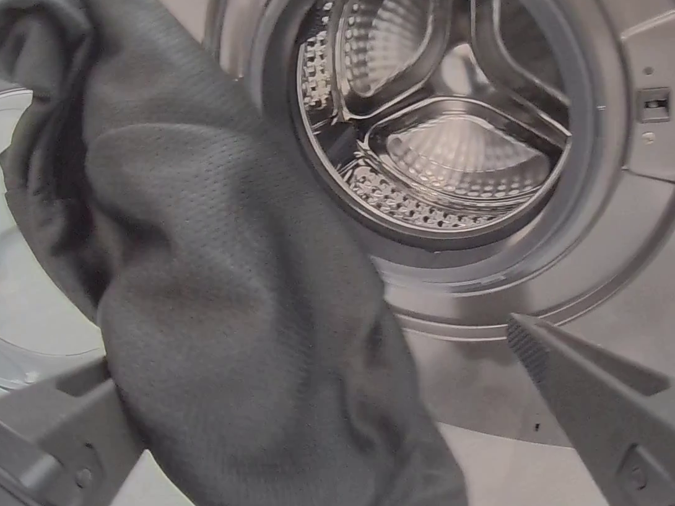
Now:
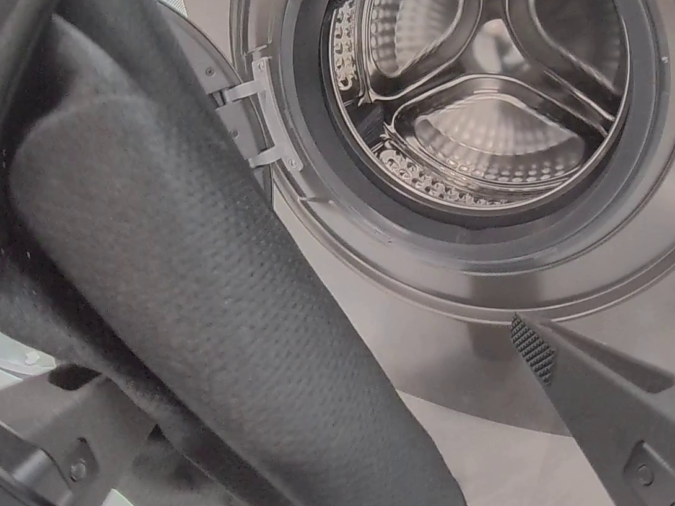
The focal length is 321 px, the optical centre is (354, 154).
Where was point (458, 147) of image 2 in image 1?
[429, 163]
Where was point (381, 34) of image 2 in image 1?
[356, 52]
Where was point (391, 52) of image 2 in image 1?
[364, 70]
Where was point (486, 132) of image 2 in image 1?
[457, 148]
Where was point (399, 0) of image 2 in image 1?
[373, 19]
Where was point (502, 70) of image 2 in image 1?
[470, 91]
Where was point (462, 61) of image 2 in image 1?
[432, 82]
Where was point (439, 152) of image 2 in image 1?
[412, 168]
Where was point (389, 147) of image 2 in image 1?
[362, 164]
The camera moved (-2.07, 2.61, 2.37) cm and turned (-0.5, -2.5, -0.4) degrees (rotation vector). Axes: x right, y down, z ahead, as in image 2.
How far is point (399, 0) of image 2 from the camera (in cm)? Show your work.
Same point in image 1: (373, 19)
Lens distortion: too large to triangulate
Depth by eye ~ 53.2 cm
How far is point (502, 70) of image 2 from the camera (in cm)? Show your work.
Same point in image 1: (470, 91)
Lens distortion: too large to triangulate
Depth by eye ~ 46.3 cm
